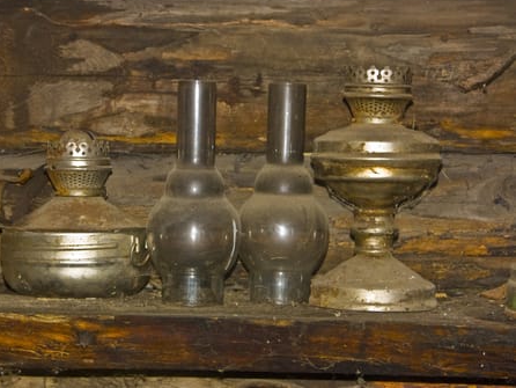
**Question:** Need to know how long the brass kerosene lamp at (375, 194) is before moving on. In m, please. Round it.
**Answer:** 0.2

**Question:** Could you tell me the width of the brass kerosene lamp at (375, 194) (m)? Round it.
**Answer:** 0.1

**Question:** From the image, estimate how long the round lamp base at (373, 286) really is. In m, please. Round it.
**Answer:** 0.1

